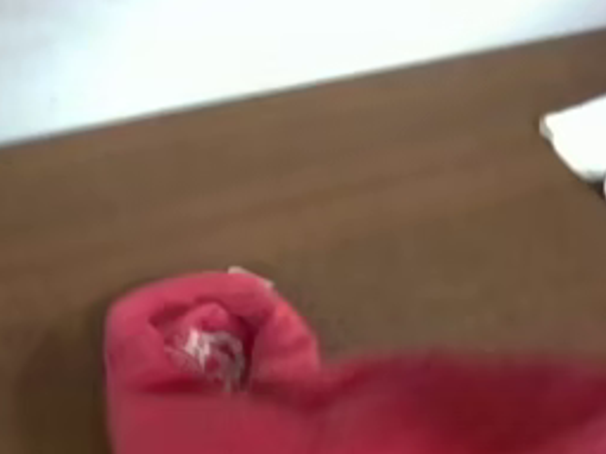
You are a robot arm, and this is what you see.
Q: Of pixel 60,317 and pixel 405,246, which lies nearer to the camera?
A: pixel 60,317
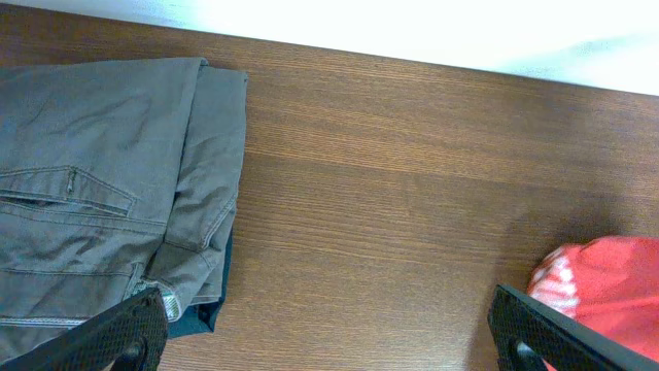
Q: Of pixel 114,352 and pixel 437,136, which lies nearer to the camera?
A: pixel 114,352
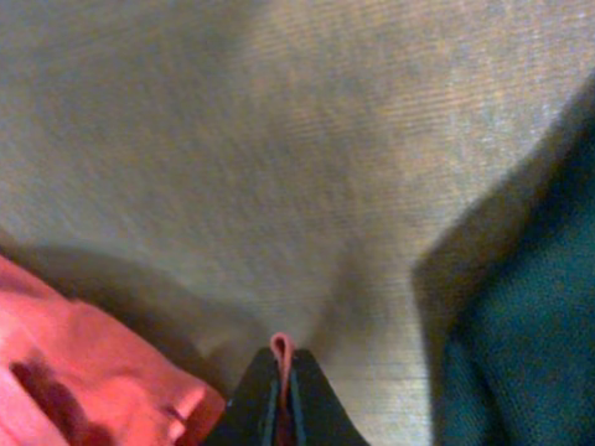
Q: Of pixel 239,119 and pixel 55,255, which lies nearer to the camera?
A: pixel 239,119
